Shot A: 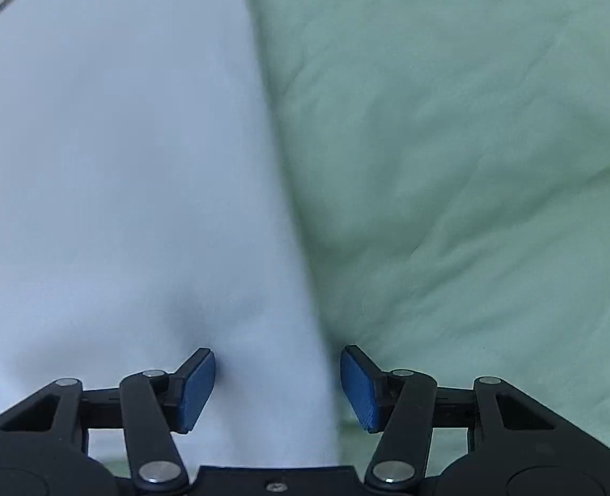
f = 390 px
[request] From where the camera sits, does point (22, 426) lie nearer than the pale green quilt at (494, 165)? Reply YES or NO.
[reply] YES
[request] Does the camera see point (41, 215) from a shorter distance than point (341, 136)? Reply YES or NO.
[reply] NO
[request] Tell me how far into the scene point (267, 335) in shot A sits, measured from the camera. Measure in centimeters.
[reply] 15.1 cm
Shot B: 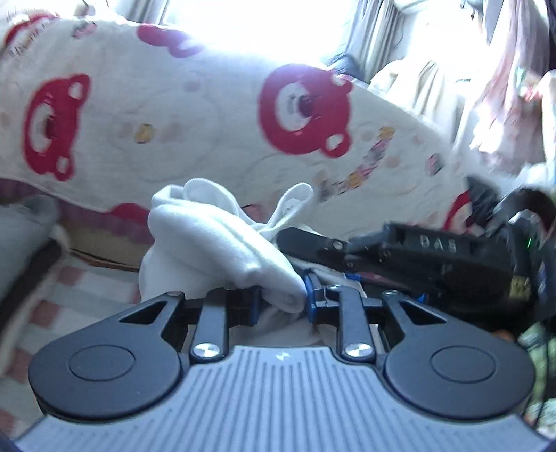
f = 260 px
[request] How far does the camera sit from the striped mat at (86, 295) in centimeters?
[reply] 39.3 cm
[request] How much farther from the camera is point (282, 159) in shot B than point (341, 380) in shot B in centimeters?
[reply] 46.6 cm
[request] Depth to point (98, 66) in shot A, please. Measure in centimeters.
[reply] 19.6 cm
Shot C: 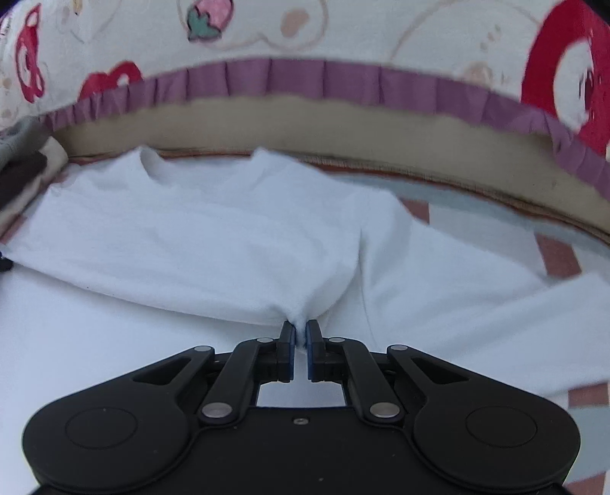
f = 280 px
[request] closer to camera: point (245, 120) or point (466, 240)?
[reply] Point (466, 240)
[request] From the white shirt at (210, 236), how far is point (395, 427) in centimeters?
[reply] 21.1 cm
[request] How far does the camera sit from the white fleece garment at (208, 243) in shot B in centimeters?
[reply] 10.3 cm
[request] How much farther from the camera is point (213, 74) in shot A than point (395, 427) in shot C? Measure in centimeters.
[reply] 12.4 cm
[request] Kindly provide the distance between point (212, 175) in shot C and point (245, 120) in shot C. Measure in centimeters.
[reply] 8.2 cm
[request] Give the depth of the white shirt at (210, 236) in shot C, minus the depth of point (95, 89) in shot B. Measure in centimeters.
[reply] -14.2 cm
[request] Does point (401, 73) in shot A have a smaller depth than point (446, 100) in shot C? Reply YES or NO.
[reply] YES
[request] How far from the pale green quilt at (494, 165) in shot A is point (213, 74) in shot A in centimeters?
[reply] 13.4 cm
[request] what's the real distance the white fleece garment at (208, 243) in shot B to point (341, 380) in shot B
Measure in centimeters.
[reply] 7.3 cm
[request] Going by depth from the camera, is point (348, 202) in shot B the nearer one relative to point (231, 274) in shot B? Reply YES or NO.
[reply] NO
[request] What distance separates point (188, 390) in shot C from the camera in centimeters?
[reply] 6.7 cm
